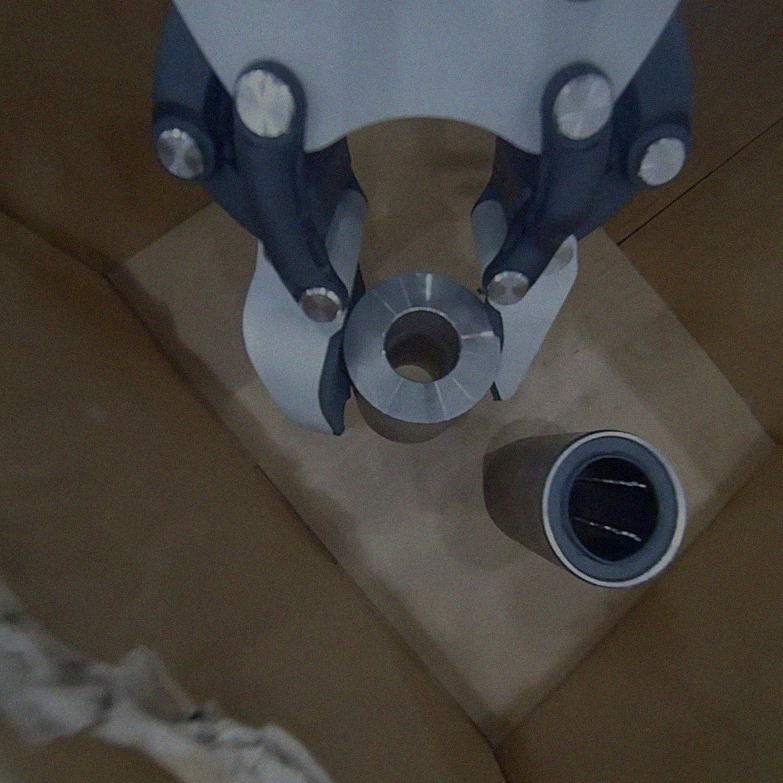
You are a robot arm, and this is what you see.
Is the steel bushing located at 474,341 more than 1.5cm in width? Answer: yes
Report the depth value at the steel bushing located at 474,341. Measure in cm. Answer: 10
